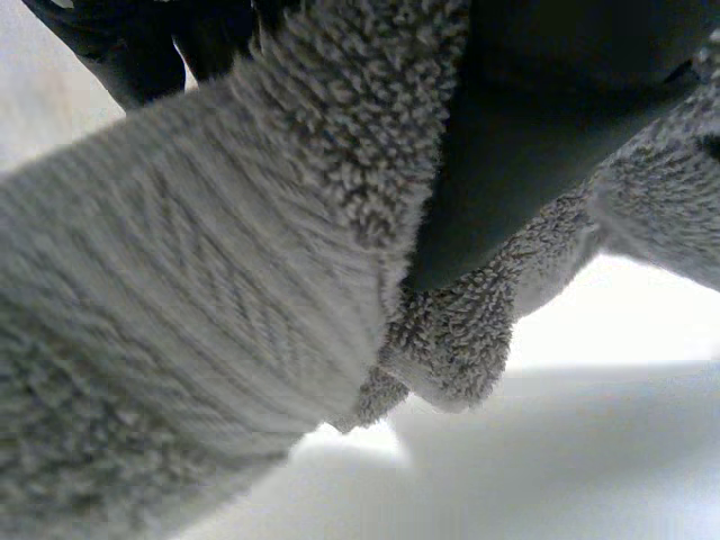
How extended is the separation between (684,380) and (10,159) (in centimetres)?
74.4

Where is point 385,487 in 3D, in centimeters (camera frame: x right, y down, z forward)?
(2.0, 17.9, 36.7)

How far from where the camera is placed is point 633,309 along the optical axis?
0.528 metres

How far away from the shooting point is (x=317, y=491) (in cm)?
36.7

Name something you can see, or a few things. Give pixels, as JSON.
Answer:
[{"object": "towel", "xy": [203, 336]}]

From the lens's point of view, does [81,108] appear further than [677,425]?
Yes

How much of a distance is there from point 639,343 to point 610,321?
43 mm

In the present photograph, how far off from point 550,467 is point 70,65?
0.643 m

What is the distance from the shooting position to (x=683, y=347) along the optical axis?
47.0cm

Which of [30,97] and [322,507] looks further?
[30,97]

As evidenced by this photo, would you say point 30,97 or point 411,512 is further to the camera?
point 30,97

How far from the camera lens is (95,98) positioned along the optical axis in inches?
19.64

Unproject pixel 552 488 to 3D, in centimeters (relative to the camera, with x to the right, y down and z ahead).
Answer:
(16.4, 18.3, 37.3)

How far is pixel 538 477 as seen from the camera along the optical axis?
37.9 centimetres

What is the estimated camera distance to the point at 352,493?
364 millimetres

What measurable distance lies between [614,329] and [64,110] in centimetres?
66.9

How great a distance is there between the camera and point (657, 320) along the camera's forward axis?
50.6 cm

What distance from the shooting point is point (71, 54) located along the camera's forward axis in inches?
19.21
